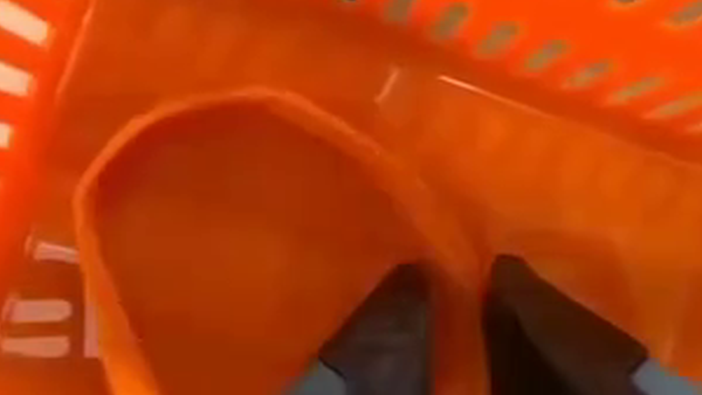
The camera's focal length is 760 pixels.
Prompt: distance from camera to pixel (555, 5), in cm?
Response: 8.7 cm

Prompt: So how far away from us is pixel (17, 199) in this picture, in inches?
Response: 4.1 in

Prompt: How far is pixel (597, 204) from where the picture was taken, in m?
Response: 0.119 m

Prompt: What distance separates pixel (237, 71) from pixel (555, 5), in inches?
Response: 1.8 in

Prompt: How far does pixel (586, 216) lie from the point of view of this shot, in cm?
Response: 11.9 cm

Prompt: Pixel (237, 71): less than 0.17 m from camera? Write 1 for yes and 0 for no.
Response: 1

